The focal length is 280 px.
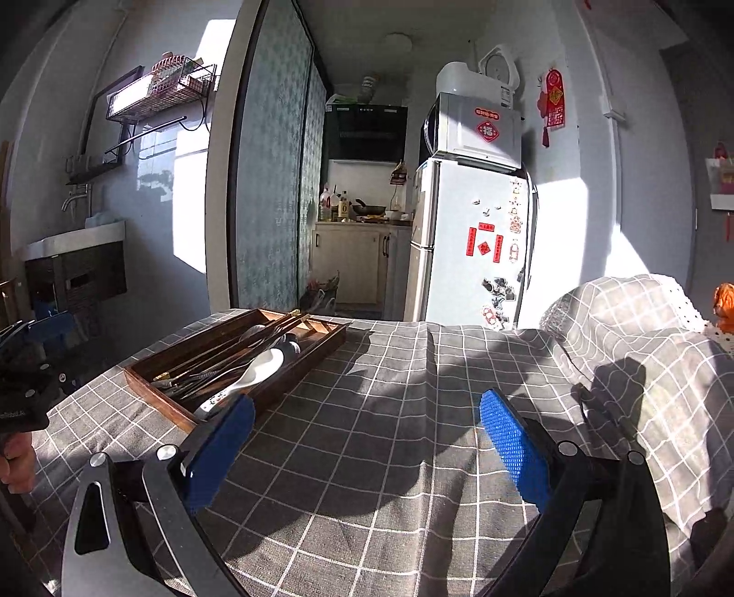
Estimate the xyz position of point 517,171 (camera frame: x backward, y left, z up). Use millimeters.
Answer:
(-821, -544, 498)

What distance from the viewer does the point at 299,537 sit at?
133 mm

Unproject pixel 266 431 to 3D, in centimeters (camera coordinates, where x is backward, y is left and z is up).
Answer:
(-23.0, 9.2, -11.2)

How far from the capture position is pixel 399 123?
2081 millimetres

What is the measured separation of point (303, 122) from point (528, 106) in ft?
4.54

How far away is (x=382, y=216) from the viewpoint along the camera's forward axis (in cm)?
220.2

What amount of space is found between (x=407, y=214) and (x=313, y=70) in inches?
53.42

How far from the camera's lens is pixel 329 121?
2.14 metres

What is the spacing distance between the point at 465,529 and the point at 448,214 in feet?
2.89

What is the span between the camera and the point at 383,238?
2.16 meters

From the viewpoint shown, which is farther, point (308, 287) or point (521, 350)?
point (308, 287)

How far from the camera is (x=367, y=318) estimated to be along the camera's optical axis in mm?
2110

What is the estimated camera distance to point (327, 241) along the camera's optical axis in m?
2.17

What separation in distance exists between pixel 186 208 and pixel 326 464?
78.1 centimetres

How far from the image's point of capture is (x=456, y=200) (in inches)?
33.38

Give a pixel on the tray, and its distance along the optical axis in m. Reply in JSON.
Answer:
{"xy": [156, 391], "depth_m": 0.215}

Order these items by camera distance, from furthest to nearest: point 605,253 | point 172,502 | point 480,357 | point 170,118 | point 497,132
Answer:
1. point 497,132
2. point 605,253
3. point 170,118
4. point 480,357
5. point 172,502

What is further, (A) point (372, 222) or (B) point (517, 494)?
(A) point (372, 222)

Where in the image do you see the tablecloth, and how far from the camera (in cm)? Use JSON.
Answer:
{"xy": [390, 413], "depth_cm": 27.0}

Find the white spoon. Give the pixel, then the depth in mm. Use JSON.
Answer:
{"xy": [257, 370], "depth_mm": 288}
